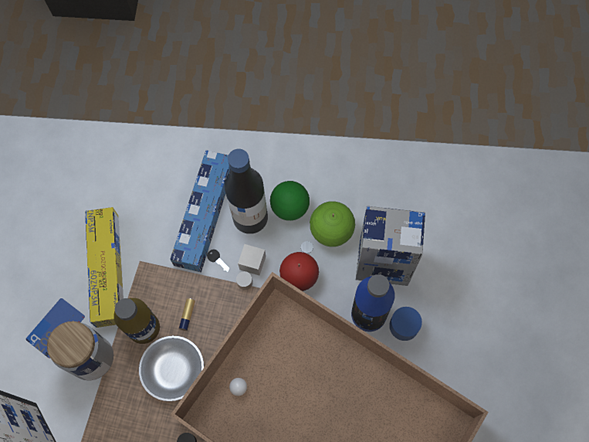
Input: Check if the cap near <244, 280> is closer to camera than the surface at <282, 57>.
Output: yep
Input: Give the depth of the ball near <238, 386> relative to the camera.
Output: 111.7 centimeters
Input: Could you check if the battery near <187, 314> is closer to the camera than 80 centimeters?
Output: nope
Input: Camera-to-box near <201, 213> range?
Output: 121.4 centimeters
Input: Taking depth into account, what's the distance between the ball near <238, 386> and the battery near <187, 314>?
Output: 14.6 centimeters
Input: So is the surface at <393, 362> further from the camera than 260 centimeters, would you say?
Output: nope
